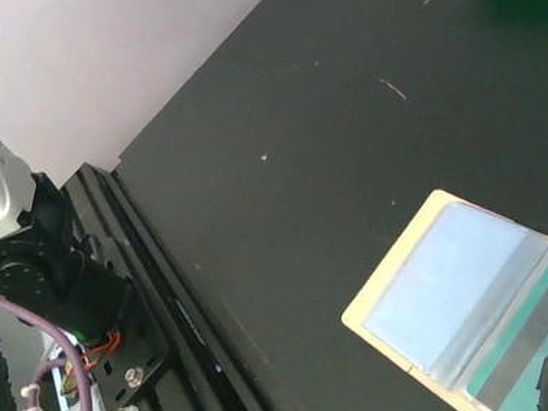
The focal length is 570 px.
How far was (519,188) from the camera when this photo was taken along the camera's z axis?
33.6 centimetres

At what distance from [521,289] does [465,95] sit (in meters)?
0.162

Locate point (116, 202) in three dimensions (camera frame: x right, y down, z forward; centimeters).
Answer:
(-18.5, -0.4, 65.6)

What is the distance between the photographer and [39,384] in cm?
52.0

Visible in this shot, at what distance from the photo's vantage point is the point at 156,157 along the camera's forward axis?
2.106ft

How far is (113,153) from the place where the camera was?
2.545 feet

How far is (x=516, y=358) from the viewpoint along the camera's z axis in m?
0.280

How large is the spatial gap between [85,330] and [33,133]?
357 millimetres

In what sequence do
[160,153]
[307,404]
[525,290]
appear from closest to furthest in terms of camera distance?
[525,290] < [307,404] < [160,153]

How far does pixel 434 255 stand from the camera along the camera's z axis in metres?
0.339

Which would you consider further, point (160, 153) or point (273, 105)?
point (160, 153)

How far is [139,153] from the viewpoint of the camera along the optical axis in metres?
0.680

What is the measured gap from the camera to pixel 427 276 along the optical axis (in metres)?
0.336

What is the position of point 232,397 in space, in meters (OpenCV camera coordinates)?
(-0.028, 0.129, 0.385)

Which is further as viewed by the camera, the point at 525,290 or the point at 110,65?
the point at 110,65

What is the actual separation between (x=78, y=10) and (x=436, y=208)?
529 mm

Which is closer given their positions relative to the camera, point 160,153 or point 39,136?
point 160,153

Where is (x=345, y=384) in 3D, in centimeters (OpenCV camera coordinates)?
(4.1, 10.4, 33.5)

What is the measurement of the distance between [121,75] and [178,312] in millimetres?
391

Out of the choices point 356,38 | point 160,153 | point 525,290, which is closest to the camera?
point 525,290

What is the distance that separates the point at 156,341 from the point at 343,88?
0.265m

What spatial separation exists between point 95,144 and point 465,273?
574mm

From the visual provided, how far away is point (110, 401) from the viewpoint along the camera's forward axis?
1.433 ft
